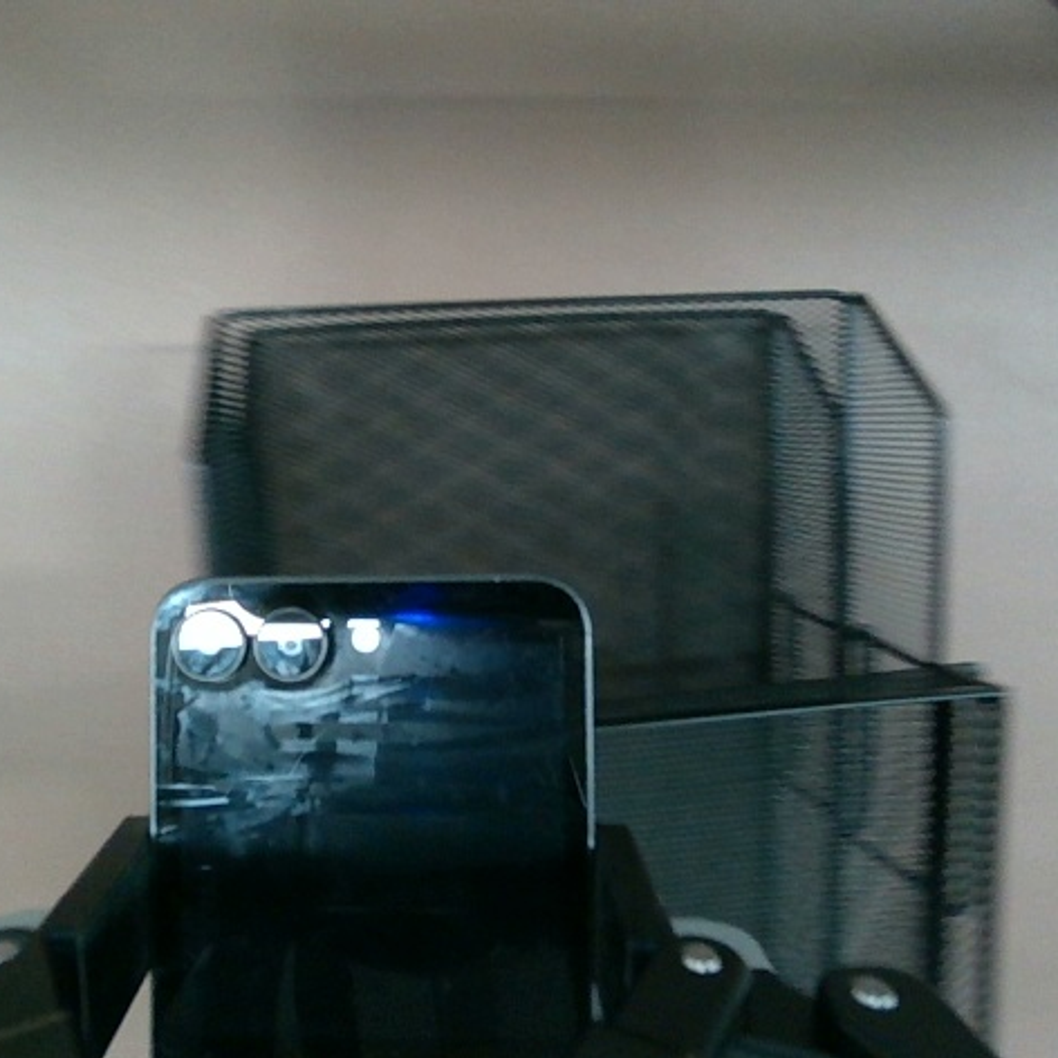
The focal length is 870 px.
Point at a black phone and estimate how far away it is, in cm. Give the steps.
Position in the image: (373, 745)
Edge pixels: (153, 827), (592, 824)
Size in the image = sqrt((592 - 153)**2 + (827 - 824)**2) = 439 px
Real size ~ 7.3 cm
Distance from the camera = focal length * real size / size in the image = 870 * 7.3 / 439 = 14.5 cm
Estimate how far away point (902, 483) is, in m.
0.307
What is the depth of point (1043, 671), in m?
0.441
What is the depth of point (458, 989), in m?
0.142
